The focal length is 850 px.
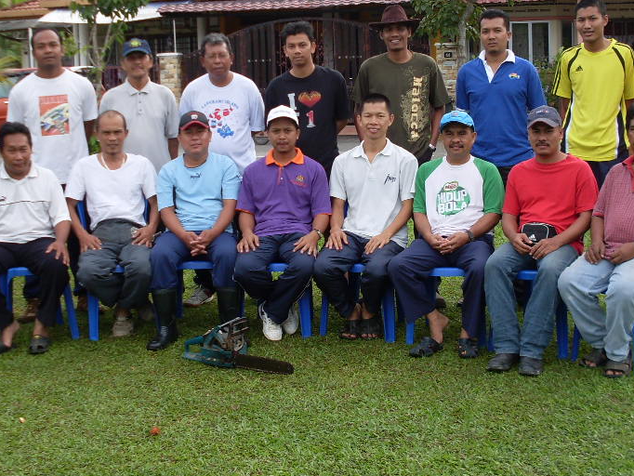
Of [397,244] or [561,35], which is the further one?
[561,35]

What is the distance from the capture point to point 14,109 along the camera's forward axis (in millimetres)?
5864

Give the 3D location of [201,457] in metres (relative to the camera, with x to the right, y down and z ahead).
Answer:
(-0.50, 0.96, 3.75)

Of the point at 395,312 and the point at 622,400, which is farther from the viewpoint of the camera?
the point at 395,312

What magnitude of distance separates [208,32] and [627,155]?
51.8 feet

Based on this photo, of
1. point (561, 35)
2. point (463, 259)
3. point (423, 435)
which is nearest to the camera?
point (423, 435)

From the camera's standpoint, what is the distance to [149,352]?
17.3 feet

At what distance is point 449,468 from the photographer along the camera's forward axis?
3.59 metres

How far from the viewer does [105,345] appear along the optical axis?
17.9 feet

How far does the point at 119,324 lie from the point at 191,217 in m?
0.86

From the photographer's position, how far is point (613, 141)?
5.41m

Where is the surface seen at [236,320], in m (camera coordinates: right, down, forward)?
(-0.48, 0.49, 5.10)

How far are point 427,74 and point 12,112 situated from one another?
2.87 m

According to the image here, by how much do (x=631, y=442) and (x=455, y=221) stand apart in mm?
1872

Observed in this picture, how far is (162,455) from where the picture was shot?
3.79 metres

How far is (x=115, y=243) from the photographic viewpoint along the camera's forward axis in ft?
18.7

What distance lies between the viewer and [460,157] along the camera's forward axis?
17.3ft

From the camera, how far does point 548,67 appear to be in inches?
678

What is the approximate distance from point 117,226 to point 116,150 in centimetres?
51

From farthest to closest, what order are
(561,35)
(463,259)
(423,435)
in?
(561,35) → (463,259) → (423,435)

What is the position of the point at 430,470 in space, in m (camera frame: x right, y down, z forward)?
(0.47, 0.96, 3.57)

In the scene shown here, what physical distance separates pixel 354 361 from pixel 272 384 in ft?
1.90

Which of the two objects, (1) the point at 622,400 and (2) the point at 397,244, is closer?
(1) the point at 622,400
